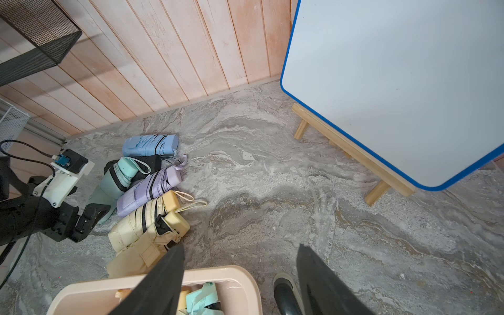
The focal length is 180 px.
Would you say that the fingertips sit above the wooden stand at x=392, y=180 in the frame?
No
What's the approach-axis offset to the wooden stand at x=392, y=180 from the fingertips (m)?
0.148 m
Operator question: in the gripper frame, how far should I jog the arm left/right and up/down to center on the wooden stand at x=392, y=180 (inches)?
Right: 8.4 in / down: 2.1 in
